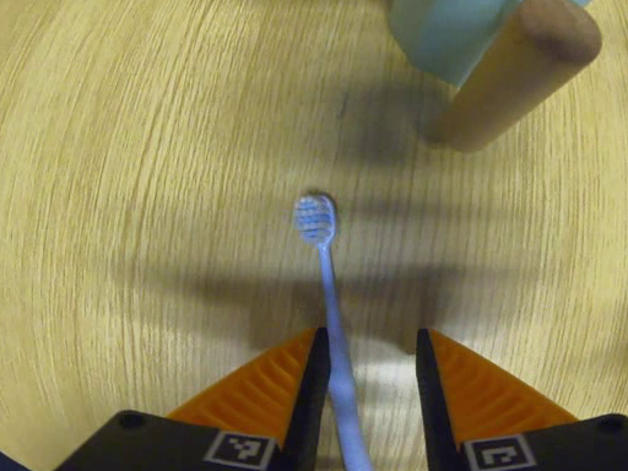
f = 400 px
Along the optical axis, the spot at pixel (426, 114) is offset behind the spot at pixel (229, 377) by 2 inches.
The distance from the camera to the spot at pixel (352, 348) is 7 inches.
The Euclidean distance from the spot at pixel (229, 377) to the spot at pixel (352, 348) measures 3 inches.
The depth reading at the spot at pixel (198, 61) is 7 inches.
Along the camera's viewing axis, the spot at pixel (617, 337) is 6 inches out.
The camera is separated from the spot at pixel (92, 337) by 7 inches.
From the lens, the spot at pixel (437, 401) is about 4 inches away.
